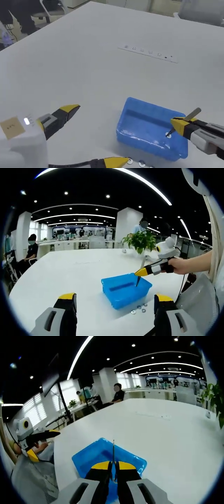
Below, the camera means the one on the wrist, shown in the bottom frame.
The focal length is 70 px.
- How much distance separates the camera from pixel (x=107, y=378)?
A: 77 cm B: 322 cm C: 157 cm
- B
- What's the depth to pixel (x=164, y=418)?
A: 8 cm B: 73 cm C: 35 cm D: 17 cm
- C
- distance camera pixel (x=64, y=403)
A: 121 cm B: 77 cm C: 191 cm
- B
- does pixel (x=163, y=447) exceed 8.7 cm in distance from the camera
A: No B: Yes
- B
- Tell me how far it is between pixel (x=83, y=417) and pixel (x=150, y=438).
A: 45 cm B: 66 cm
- B
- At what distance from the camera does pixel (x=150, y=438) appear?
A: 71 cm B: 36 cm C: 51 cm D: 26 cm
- D
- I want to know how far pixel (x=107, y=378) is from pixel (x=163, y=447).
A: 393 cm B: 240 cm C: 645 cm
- A
